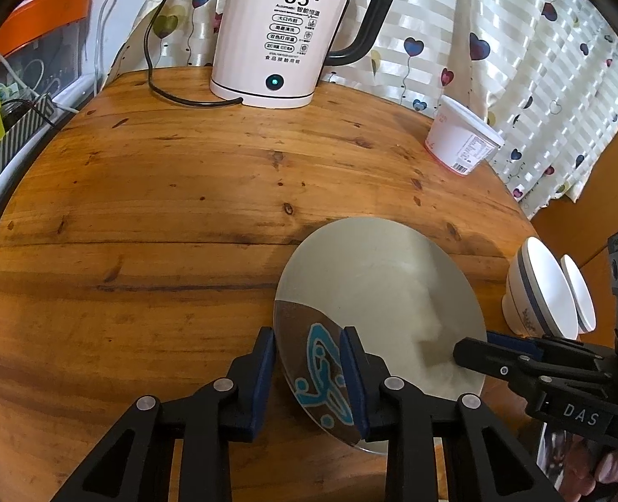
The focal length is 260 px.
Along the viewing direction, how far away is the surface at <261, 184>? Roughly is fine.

approximately 8 in

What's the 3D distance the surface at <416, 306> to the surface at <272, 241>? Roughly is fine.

approximately 4 in

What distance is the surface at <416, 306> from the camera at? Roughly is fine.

approximately 7 in

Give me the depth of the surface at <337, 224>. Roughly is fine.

approximately 7 in

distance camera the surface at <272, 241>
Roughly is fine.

approximately 7 in

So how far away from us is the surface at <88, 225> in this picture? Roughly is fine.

approximately 5 in

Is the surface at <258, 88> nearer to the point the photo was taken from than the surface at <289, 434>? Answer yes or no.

no

